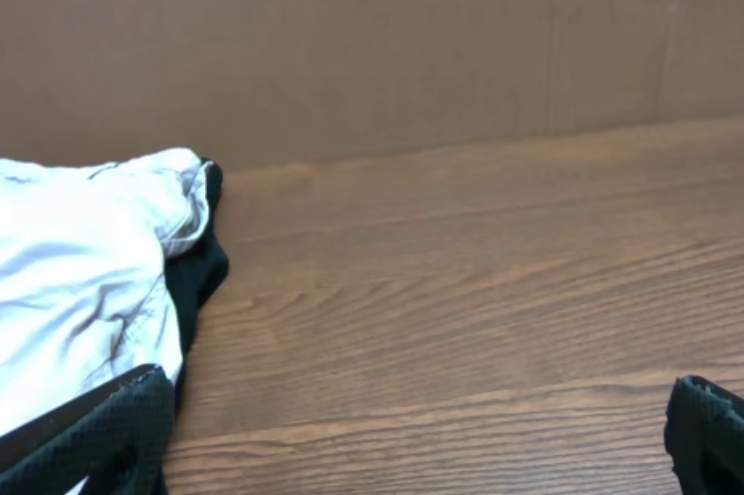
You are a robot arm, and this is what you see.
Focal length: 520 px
Along the horizontal axis, does the shorts at (20, 290) sit right of the gripper? Answer yes or no.
No.
With the gripper not moving, is it right or left that the black garment at (198, 268) must go in the image to align with it?
right
